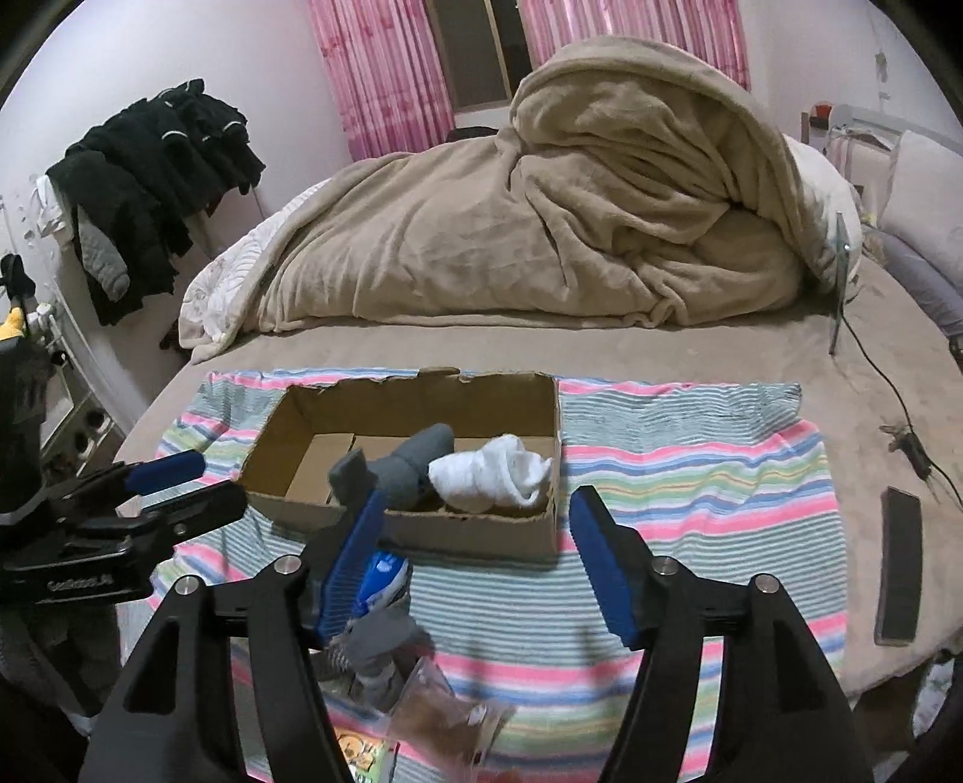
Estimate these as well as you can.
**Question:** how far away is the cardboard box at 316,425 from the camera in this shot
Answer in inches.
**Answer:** The depth is 14 in.

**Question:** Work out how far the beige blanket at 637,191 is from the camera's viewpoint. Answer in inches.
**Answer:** About 15 in from the camera.

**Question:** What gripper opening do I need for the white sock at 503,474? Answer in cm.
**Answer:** About 4 cm, judging by the image.

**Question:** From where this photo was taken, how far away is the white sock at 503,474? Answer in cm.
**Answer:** 21 cm.

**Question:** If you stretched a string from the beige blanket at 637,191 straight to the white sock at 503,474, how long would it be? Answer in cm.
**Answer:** Around 38 cm, point to point.

